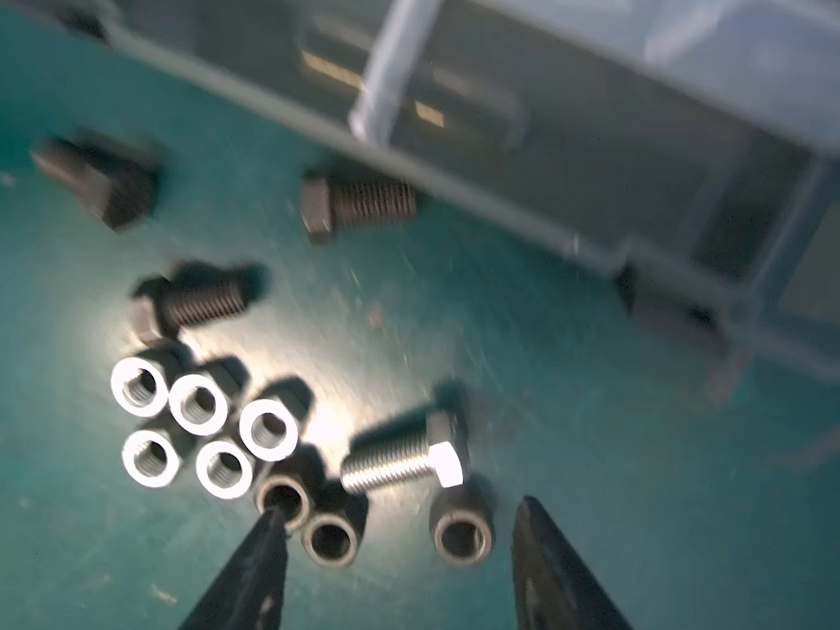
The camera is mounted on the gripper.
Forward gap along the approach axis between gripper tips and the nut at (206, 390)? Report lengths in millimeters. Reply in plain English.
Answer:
To be level with the nut at (206, 390), the gripper must still advance 87 millimeters.
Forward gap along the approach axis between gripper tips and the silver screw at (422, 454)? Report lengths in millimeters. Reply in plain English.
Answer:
To be level with the silver screw at (422, 454), the gripper must still advance 60 millimeters.
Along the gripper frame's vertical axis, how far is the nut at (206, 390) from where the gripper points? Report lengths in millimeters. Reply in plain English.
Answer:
In the end effector's frame, the vertical correction needed to align with the nut at (206, 390) is 25 millimeters down.
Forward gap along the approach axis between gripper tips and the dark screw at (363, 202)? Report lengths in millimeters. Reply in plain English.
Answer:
To be level with the dark screw at (363, 202), the gripper must still advance 90 millimeters.
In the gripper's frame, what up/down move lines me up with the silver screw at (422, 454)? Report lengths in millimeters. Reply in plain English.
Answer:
The gripper's vertical error to the silver screw at (422, 454), expressed in its own frame, is 32 millimeters down.
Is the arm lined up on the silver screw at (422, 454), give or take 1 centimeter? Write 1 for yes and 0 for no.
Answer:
0
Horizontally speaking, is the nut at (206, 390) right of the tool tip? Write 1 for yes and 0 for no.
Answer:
0
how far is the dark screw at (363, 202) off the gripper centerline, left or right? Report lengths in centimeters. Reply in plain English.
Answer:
Lining my fingers up with the dark screw at (363, 202) takes a sideways move of 1.1 centimeters left.
